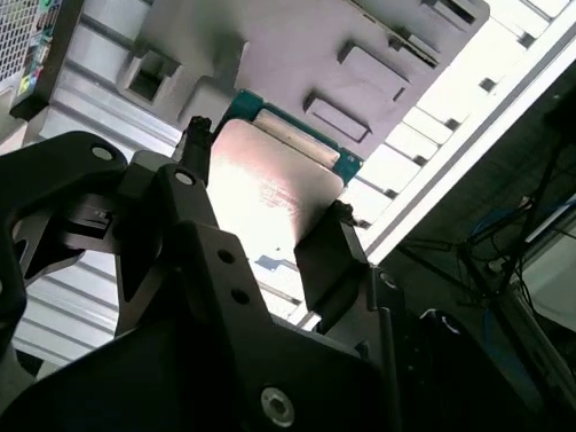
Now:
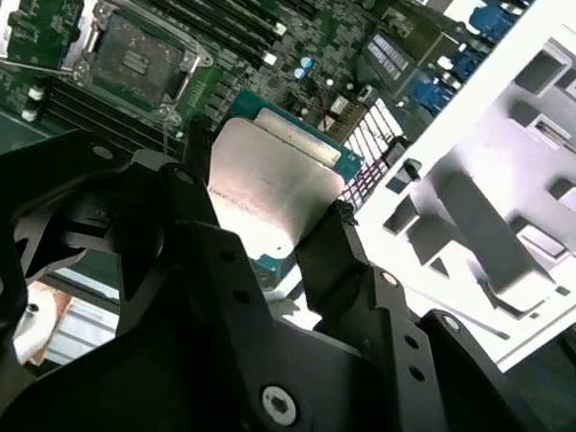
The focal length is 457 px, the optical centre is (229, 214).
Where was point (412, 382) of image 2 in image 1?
on the gripper
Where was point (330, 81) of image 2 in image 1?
out of view
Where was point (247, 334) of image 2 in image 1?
on the gripper
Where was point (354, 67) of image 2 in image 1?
out of view
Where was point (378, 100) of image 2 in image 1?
out of view
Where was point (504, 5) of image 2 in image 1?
out of view
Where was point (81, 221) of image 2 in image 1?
on the gripper
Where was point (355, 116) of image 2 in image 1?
out of view
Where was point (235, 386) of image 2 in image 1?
on the gripper
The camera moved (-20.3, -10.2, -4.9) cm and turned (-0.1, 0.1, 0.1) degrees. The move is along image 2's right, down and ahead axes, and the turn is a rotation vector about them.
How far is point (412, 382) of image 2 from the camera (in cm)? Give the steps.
Match in image 1: it moves with the camera, so can't triangulate
Estimated depth ≈ 8.0 cm
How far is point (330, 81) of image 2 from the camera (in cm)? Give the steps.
Match in image 1: out of view, so can't triangulate
Estimated depth ≈ 34.0 cm
